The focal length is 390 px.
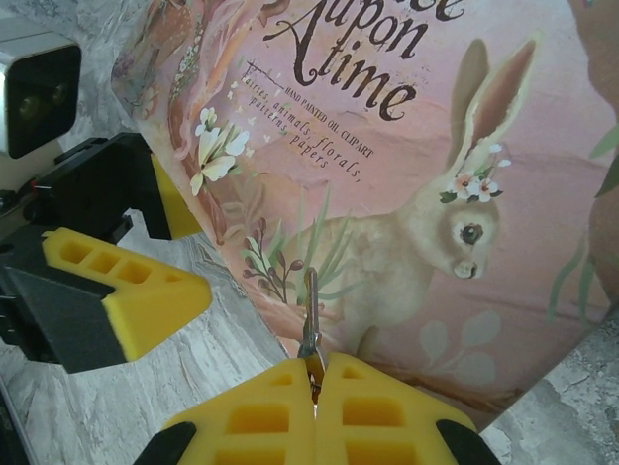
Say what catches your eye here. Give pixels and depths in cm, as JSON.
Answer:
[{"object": "key", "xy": [310, 312], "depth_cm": 10.2}, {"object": "pink box", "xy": [418, 162], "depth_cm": 9.4}]

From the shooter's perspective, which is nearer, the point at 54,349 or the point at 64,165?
the point at 54,349

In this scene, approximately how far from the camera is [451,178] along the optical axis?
0.088 metres

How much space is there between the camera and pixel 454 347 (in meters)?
0.082

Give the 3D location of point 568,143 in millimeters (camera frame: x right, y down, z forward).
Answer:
(51, -18, 76)

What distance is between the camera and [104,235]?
21.3 cm

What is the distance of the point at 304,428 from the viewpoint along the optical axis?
0.062 m

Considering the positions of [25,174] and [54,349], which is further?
[25,174]

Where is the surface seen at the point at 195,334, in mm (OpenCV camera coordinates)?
(-78, 70, 265)

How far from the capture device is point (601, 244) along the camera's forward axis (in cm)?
7.0

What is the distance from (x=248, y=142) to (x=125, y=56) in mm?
134

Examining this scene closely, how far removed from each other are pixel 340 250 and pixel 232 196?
51 mm

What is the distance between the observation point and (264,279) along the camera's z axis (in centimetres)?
11.9

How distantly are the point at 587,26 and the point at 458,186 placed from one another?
0.041 m

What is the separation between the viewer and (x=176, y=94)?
17.1cm

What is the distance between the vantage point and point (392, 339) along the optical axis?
0.297ft

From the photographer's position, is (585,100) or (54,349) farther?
(54,349)

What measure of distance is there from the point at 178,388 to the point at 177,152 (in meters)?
0.179
